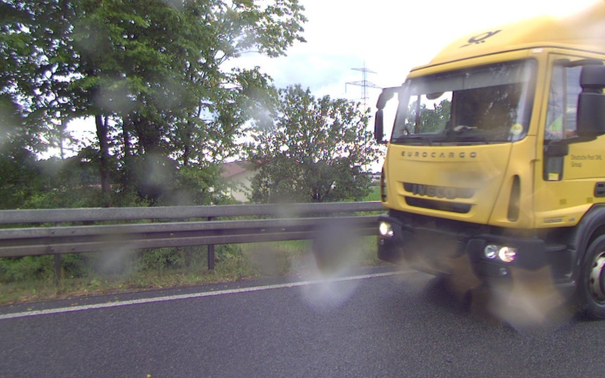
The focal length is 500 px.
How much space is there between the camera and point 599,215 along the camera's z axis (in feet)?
17.3

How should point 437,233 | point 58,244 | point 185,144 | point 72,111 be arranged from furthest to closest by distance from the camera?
point 185,144 → point 72,111 → point 437,233 → point 58,244

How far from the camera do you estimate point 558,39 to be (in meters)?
5.79

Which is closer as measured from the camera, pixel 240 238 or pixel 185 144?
pixel 240 238

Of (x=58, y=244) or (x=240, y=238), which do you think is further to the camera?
(x=240, y=238)

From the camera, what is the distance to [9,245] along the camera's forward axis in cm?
548

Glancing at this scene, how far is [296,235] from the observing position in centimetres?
748

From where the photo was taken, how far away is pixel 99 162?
903cm

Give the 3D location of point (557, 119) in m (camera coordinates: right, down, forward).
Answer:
(3.31, -0.87, 6.58)

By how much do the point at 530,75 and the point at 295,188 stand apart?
82.3 ft

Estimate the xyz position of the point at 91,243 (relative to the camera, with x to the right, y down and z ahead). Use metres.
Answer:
(-2.53, 0.62, 5.97)

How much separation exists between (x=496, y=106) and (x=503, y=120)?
218mm

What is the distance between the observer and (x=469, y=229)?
613 cm

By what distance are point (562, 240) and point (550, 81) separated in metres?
1.67

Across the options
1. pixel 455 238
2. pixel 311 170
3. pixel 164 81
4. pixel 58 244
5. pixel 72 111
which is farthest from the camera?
pixel 311 170

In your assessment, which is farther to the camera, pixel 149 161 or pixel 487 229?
pixel 149 161

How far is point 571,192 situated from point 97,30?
6.87 metres

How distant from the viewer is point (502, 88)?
6.13 meters

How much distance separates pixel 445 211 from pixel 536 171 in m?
1.35

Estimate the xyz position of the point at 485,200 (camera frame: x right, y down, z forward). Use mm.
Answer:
(2138, 127, 5949)

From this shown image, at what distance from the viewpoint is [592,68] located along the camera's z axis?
520cm

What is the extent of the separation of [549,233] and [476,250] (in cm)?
91

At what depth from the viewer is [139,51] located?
7.54 meters
